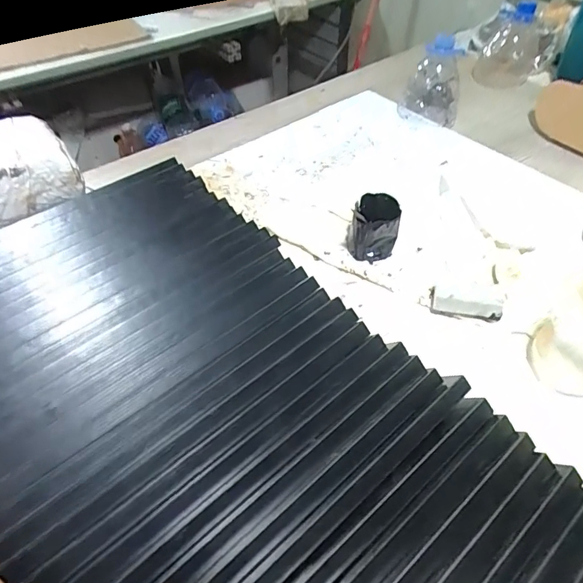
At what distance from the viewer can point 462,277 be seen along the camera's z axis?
1.650ft

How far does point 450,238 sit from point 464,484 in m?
0.32

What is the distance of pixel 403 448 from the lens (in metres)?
0.34

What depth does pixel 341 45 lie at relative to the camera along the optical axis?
4.708ft

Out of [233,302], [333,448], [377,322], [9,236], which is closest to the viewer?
[333,448]

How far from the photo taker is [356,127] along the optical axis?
0.75 meters

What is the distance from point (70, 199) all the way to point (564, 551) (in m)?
0.65

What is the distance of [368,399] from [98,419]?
22.1 cm

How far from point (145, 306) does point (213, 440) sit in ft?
0.53

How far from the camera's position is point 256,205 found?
0.63 metres

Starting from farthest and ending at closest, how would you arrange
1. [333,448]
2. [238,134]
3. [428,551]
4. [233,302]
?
1. [238,134]
2. [233,302]
3. [333,448]
4. [428,551]

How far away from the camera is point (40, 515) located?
315mm

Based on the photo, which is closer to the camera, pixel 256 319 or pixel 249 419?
pixel 249 419

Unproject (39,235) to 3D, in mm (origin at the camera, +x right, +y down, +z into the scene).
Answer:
(-314, -69, 550)

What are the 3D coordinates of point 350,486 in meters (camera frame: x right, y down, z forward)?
(0.044, 0.144, 0.325)

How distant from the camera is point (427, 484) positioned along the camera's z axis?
323 millimetres

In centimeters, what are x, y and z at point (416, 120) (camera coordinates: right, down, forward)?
(21.1, -28.9, 74.6)

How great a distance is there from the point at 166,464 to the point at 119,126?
188.4 cm

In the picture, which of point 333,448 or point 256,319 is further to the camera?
point 256,319

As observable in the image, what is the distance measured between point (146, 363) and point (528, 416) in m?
0.37

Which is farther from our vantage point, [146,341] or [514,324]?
[514,324]

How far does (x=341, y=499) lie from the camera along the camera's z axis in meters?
0.32

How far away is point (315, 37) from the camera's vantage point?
1.31m
